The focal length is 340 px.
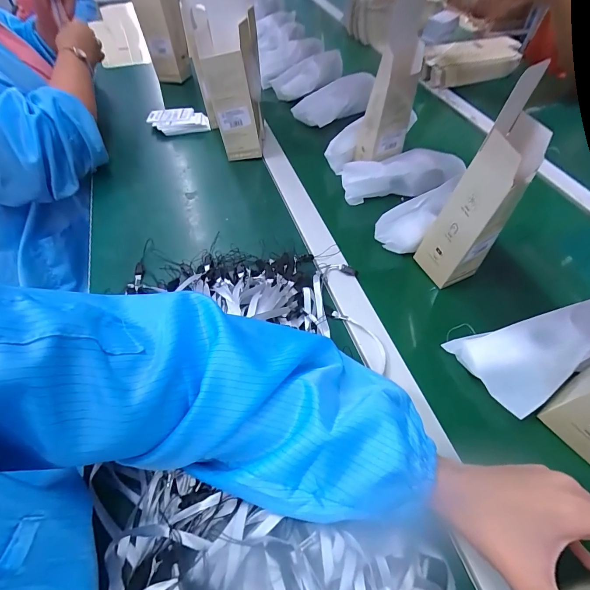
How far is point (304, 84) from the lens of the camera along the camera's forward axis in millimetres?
850

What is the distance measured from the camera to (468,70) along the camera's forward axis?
868mm

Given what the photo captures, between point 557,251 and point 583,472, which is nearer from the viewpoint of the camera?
point 583,472

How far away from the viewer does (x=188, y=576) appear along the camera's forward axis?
0.248m

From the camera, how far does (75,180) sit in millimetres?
562

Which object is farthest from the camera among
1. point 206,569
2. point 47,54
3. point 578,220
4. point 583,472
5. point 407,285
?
point 578,220

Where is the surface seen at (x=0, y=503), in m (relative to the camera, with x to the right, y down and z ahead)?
(-0.157, 0.111, 0.182)

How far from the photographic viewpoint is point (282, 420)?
0.274 meters

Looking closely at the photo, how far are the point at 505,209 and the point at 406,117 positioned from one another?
26.8 centimetres

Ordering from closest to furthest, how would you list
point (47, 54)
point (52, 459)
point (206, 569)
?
1. point (52, 459)
2. point (206, 569)
3. point (47, 54)

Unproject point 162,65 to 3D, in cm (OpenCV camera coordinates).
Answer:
(-36.3, -62.6, 93.3)

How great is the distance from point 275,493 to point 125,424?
11.8cm

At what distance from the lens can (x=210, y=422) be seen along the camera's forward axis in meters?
0.255

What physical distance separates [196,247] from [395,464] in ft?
1.256

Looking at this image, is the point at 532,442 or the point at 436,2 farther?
the point at 436,2

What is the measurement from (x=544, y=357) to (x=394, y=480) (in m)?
0.218

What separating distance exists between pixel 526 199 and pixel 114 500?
4.120 ft

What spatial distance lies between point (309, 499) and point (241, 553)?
0.068 m

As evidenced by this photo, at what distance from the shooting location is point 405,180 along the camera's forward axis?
1.826ft

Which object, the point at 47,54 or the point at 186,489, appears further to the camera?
the point at 47,54

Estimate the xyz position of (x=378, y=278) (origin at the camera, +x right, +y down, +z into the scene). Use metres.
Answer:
(0.129, -0.026, 0.529)

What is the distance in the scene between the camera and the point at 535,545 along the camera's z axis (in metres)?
0.227

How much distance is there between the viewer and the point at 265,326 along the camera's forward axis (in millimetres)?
340
